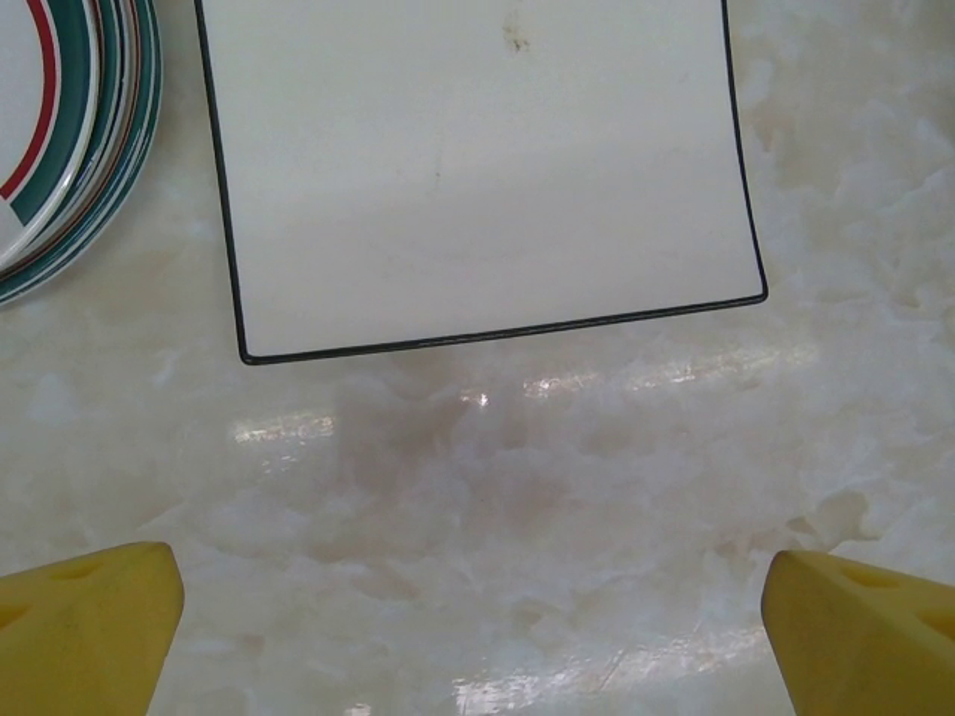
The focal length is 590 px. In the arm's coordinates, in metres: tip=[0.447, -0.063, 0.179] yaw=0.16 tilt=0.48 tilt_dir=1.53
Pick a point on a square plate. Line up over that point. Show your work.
Square plate: at (449, 172)
Going straight down, the gripper lands at: (433, 446)
Gap right in the picture ~ 0.007 m
Gap up in the picture ~ 0.118 m
Picture right, in the arm's axes = (cos(yaw), sin(yaw)) = (cos(0.16), sin(0.16)) = (0.987, 0.159)
Picture up, in the arm's axes = (-sin(yaw), cos(yaw)) = (-0.159, 0.987)
Move = gap right * picture right + gap up * picture up = 0.007 * (0.987, 0.159) + 0.118 * (-0.159, 0.987) = (-0.012, 0.118) m
Target = tip + move = (0.447, -0.063) + (-0.012, 0.118) = (0.435, 0.055) m
Distance to move = sqrt((-0.012)**2 + 0.118**2) = 0.119 m
Lined up already (within 0.02 m)? 0.119 >= 0.02, so no
